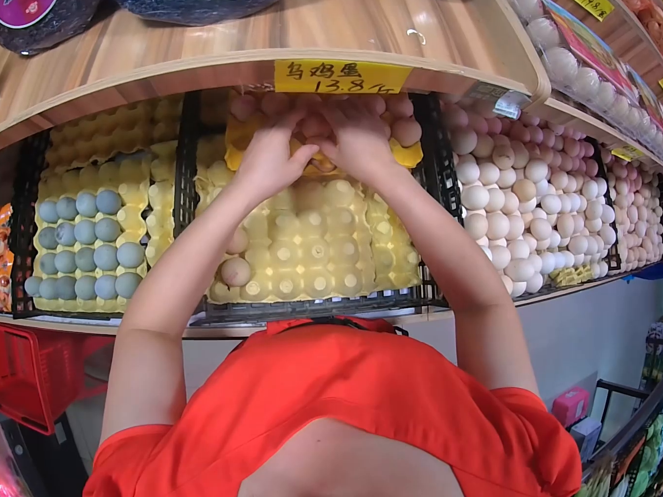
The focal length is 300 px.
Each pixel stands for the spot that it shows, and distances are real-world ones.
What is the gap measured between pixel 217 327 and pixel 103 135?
0.43 metres

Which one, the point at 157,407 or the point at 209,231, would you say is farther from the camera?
the point at 209,231

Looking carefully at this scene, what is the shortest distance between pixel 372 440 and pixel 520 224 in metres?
0.46

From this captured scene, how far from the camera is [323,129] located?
36.6 cm

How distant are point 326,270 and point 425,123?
0.30m

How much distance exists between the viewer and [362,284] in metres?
0.49

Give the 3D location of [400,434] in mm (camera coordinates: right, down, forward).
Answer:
(52, 132, 181)

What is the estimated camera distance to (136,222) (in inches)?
17.86

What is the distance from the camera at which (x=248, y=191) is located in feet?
1.00

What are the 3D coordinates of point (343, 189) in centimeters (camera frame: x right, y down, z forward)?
(2.0, -9.4, 47.5)

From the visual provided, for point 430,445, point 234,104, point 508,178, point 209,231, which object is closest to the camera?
point 430,445

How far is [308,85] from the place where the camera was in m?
0.22

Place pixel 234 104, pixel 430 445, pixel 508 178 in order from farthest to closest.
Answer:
pixel 508 178 → pixel 234 104 → pixel 430 445

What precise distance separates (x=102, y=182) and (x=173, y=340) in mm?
360

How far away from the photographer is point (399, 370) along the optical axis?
0.23 metres

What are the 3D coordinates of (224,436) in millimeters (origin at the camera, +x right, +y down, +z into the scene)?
(-72, 133, 171)

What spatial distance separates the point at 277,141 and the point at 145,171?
30.1 cm

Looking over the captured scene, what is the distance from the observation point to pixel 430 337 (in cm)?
50.5

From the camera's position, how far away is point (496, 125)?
486 mm

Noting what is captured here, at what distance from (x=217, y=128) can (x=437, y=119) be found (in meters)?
0.39

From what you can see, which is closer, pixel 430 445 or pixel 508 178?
pixel 430 445

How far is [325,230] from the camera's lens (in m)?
0.50
